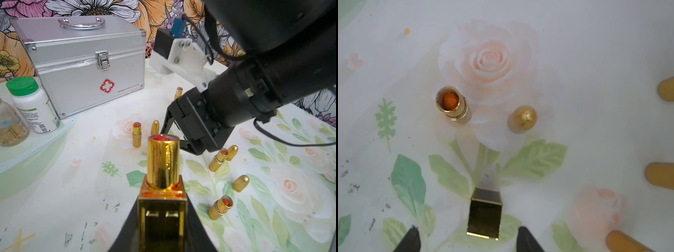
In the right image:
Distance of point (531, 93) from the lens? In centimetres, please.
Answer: 18.4
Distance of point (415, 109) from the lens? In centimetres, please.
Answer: 17.6
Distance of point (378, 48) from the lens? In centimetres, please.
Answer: 17.8
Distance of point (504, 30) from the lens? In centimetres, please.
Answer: 18.7
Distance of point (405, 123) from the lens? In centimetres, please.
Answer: 17.4
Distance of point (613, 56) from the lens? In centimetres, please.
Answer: 19.2
